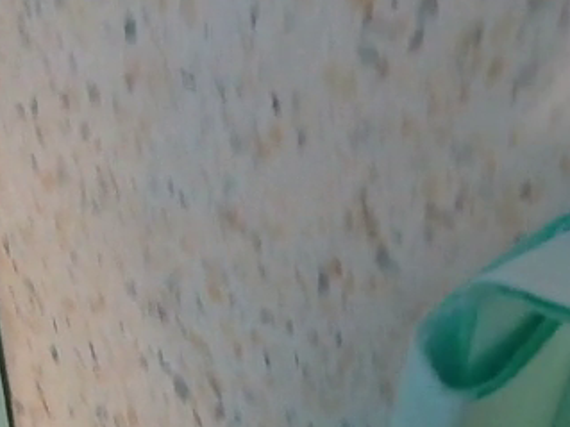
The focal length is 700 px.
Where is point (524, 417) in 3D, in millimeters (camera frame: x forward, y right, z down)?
(69, 25, 21)

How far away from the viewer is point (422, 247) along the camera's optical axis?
0.297 feet

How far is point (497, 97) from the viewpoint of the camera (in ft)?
0.26

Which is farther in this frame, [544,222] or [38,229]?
[38,229]

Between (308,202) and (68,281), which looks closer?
(308,202)

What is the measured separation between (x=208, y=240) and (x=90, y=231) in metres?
0.03

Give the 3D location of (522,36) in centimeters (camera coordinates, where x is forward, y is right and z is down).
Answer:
(7.7, 2.7, -2.0)

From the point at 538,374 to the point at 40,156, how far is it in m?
0.11

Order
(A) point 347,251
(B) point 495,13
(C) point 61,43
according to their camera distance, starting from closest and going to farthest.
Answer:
1. (B) point 495,13
2. (A) point 347,251
3. (C) point 61,43

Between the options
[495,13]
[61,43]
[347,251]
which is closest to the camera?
[495,13]

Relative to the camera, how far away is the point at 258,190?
0.11 m

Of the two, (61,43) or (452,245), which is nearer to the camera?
(452,245)

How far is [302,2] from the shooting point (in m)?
0.10

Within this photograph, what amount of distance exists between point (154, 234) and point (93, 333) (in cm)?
3.2

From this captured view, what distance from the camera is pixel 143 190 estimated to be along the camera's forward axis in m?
0.12

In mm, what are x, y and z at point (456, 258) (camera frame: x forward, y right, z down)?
(87, 22, 6)

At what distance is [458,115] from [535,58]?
1.2 cm

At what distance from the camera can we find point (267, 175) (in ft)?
0.35

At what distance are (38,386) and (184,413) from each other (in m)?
0.05

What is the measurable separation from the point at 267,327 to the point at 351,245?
0.02 meters

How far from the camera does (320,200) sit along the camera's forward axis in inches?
3.93

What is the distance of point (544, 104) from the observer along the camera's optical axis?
0.251ft

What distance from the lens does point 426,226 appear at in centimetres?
8.9
